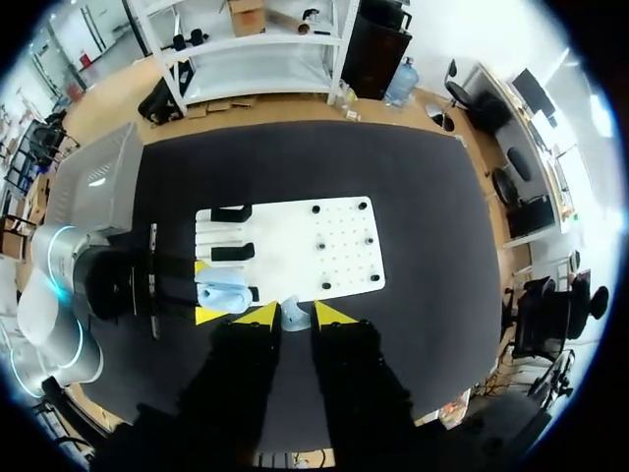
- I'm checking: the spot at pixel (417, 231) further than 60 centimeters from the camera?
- No
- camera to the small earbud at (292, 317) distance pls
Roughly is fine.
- Approximately 10 centimeters
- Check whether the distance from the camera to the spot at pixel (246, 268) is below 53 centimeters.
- Yes
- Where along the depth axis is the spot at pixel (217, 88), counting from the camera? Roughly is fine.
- Approximately 119 centimeters
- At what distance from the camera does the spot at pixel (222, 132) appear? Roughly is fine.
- Approximately 37 centimeters
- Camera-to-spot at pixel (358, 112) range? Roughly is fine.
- Approximately 138 centimeters
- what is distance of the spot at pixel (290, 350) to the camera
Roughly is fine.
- Approximately 28 centimeters
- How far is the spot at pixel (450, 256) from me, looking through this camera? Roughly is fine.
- Approximately 34 centimeters
